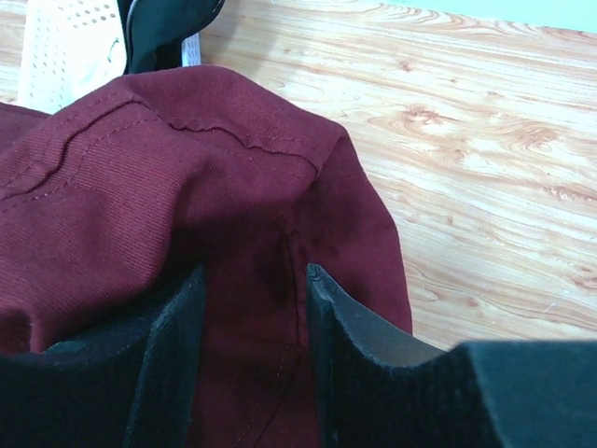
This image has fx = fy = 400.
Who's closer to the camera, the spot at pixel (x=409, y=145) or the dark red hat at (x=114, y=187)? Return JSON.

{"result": "dark red hat at (x=114, y=187)"}

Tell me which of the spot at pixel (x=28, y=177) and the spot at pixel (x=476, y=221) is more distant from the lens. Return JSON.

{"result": "spot at pixel (x=476, y=221)"}

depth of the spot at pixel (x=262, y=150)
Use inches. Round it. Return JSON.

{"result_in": 5}

